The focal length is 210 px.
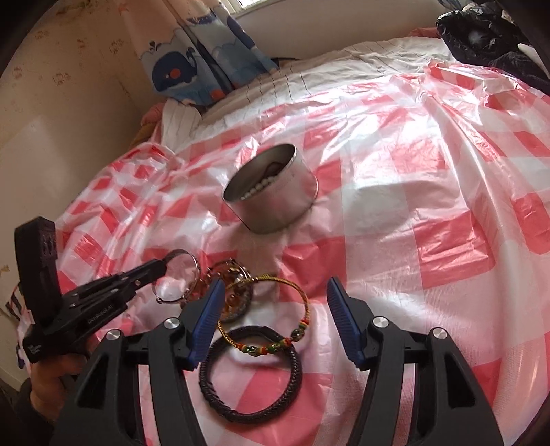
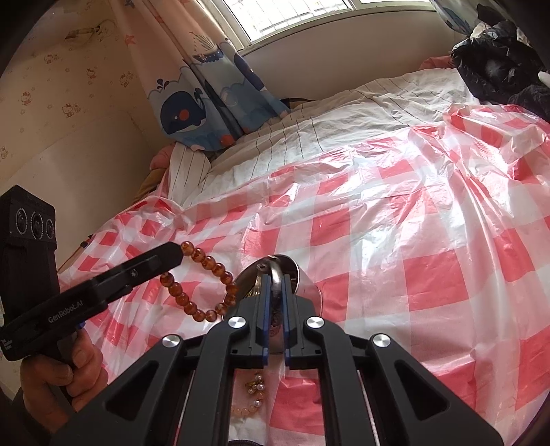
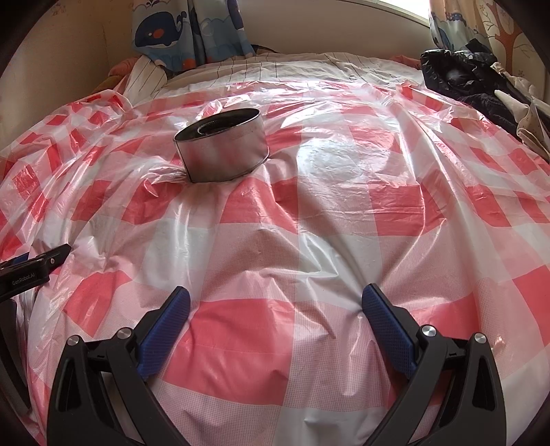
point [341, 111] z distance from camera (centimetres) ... 27
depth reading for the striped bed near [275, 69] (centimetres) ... 57
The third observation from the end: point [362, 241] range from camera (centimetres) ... 15
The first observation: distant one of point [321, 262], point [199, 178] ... point [199, 178]
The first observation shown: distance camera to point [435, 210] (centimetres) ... 13
